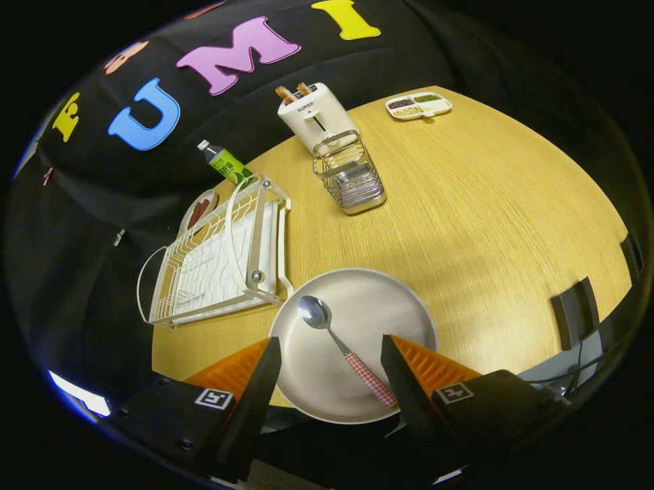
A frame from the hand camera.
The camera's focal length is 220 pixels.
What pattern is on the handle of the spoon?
checkered

How far back from the plate at 359,306 is the white dish rack at 223,262 along the optical axis, in mm? A rough figure will do. Tell me briefly.
About 198 mm.

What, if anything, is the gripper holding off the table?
nothing

Does the camera see the spot at 429,384 from a shorter distance than the toaster at 313,112?
Yep

Guess how far the spoon at 338,344 is from the lens. I need it in mm. A rough figure will do. Tell me briefly.
Roughly 237 mm.

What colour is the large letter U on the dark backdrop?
blue

